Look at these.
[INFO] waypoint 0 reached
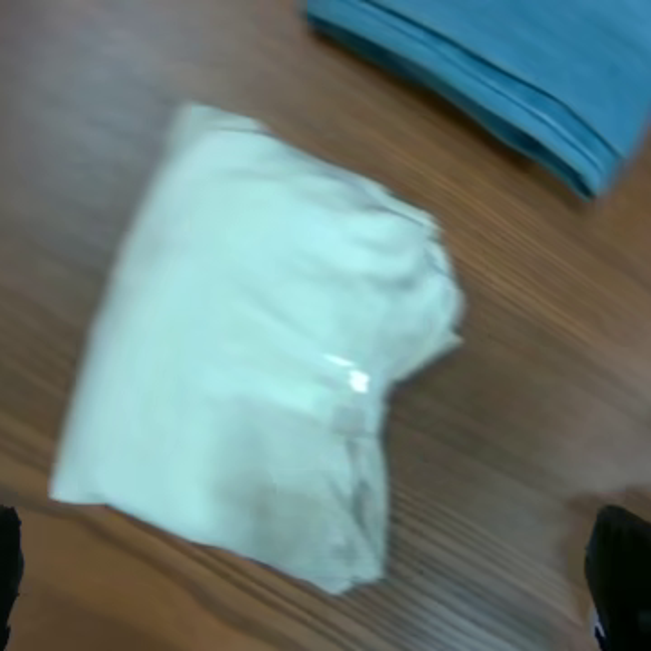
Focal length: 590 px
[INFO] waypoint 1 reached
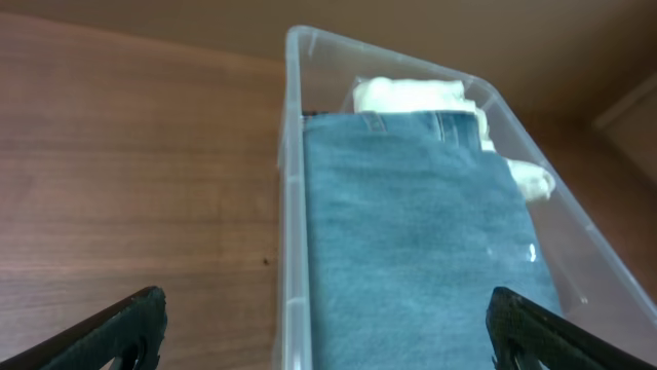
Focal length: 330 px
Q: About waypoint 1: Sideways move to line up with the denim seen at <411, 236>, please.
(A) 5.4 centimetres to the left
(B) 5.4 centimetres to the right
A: (B)
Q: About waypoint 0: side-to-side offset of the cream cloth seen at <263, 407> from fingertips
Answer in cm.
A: 2.0 centimetres to the left
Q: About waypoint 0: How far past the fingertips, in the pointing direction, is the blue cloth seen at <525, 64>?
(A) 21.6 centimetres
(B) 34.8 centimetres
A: (A)
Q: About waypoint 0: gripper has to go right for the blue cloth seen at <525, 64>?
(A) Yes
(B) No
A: (A)
